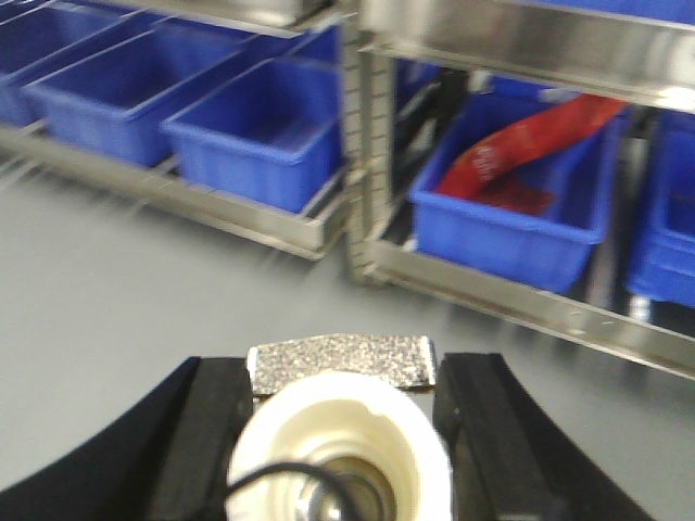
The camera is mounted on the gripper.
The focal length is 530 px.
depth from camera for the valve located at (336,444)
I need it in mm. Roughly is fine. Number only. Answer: 114
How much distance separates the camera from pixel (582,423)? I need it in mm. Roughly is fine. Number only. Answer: 1156
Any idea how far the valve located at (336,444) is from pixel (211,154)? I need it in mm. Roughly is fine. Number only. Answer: 1271
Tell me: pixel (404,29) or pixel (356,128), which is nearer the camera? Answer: pixel (404,29)
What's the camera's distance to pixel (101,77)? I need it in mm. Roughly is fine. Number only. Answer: 1690
